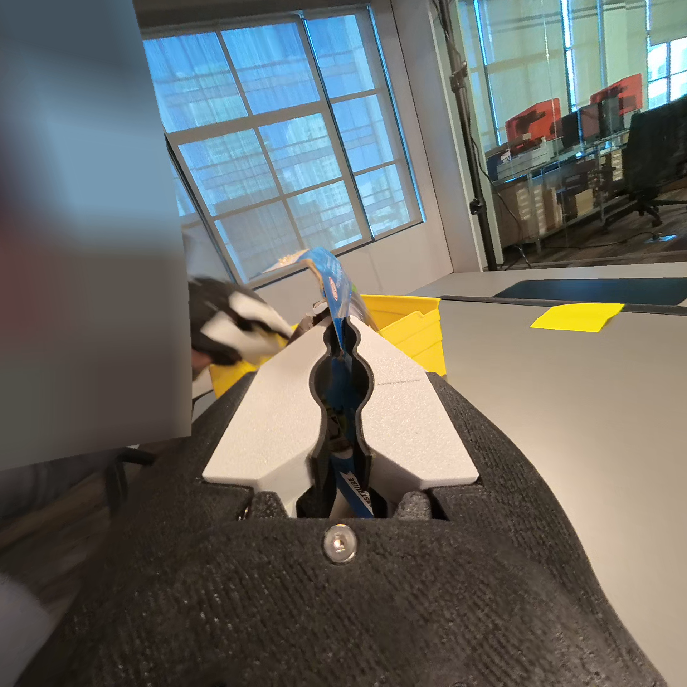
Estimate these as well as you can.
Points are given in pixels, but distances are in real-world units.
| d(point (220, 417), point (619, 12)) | 718 cm |
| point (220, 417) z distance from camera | 8 cm |
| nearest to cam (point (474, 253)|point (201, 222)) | point (201, 222) |
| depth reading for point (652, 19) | 423 cm |
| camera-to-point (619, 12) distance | 400 cm |
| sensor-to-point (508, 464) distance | 7 cm |
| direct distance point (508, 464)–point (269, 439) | 6 cm |
